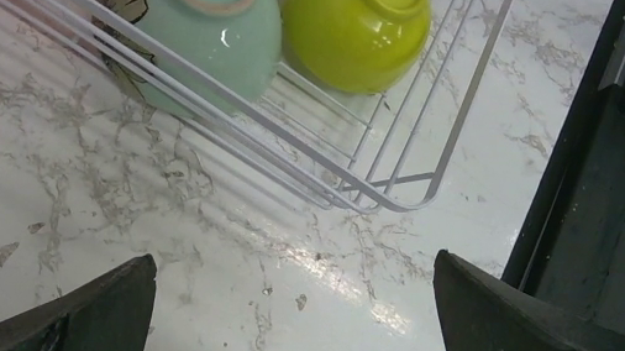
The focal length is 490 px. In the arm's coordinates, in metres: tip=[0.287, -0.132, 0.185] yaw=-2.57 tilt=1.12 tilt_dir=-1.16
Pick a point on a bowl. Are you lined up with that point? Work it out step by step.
Bowl: at (356, 11)
Spot straight below the gripper: (214, 292)
Offset right in the picture ≈ 0.072 m
Offset up in the picture ≈ 0.169 m
Picture right, in the arm's axes = (cos(yaw), sin(yaw)) = (cos(-2.57), sin(-2.57)) = (-0.841, -0.541)
Picture up, in the arm's axes = (-sin(yaw), cos(yaw)) = (0.541, -0.841)
Move = offset right × picture right + offset up × picture up = 0.072 × (-0.841, -0.541) + 0.169 × (0.541, -0.841) = (0.031, -0.181) m
Goal = tip + move = (0.287, -0.132) + (0.031, -0.181) = (0.318, -0.313) m
Length of the move = √(0.031² + (-0.181)²) = 0.184 m
Lined up (within 0.02 m)? 0.184 ≥ 0.02, so no
